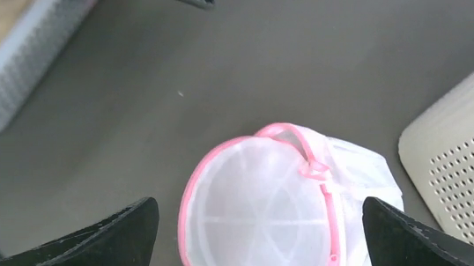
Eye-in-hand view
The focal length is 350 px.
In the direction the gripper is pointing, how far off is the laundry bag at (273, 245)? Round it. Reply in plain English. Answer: The forward distance from the fingertips along the tool axis to the laundry bag at (273, 245) is 6 centimeters.
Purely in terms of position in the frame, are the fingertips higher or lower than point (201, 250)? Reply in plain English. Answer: In the frame, the fingertips appear higher than point (201, 250).
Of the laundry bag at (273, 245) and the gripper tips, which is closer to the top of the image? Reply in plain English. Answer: The gripper tips are nearer the top of the image than the laundry bag at (273, 245).
